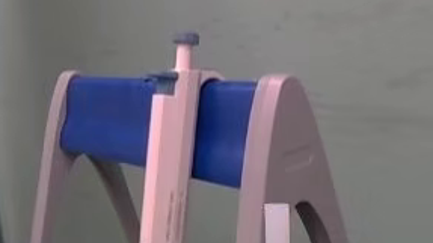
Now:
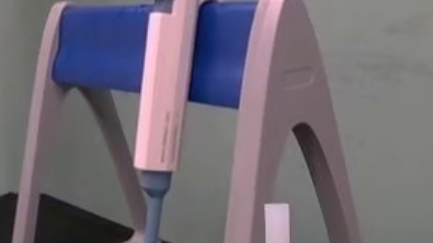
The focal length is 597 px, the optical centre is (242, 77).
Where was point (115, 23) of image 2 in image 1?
[120, 97]
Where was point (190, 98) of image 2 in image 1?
[194, 176]
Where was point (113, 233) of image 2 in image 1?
out of view
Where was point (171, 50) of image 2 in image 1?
[174, 131]
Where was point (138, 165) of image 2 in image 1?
out of view
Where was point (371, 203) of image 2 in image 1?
out of view
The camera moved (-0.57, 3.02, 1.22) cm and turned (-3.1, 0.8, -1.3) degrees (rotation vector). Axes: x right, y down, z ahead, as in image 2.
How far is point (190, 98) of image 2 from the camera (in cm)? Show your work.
Same point in image 1: (194, 176)
Lens distortion: small
Corrected for the turn = (194, 176) rotated by (3.1, -0.8, 1.3) degrees = (184, 142)
Shift in y = 142 - 98 = 44 px
Pixels from centre = 142 - 77 = 65 px
Depth = (focal length * move down - pixels from centre * move ahead) / shift = (597 * 3.02 - 65 * 1.22) / 44 = (1802.94 - 79.3) / 44 = 1723.64 / 44 = 39.2 cm
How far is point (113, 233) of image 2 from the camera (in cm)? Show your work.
Same point in image 1: out of view, so can't triangulate
Estimated depth: about 70.5 cm
